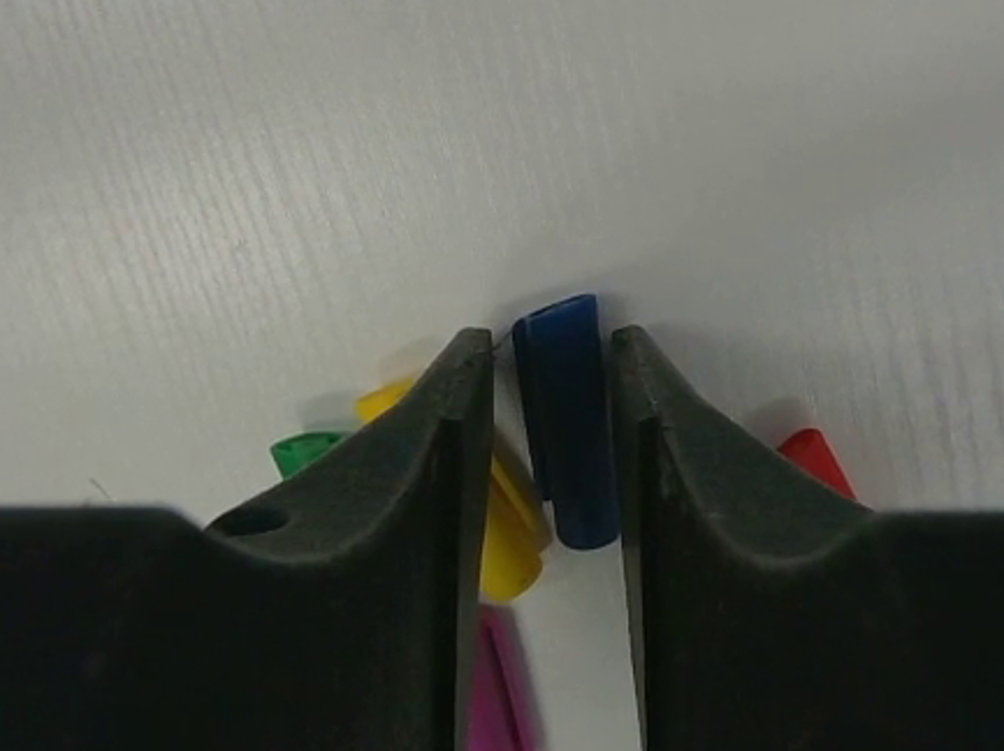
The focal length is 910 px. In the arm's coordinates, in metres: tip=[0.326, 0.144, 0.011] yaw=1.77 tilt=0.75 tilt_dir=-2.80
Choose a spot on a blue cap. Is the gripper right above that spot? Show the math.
Blue cap: pixel (559, 355)
Spot straight below the gripper: (550, 347)
Offset right in the image ≈ 0.002 m
Offset up in the image ≈ -0.001 m
Image right, in the arm's axes = (cos(yaw), sin(yaw)) = (cos(1.77), sin(1.77)) = (-0.198, 0.980)
Image up, in the arm's axes = (-sin(yaw), cos(yaw)) = (-0.980, -0.198)
Move = offset right · image right + offset up · image up = 0.002 · (-0.198, 0.980) + (-0.001) · (-0.980, -0.198) = (0.001, 0.002) m
Goal = tip + move = (0.326, 0.144) + (0.001, 0.002) = (0.327, 0.146) m
Length of the move = √(0.001² + 0.002²) = 0.002 m
Lined up (within 0.02 m)? 0.002 < 0.02, so yes
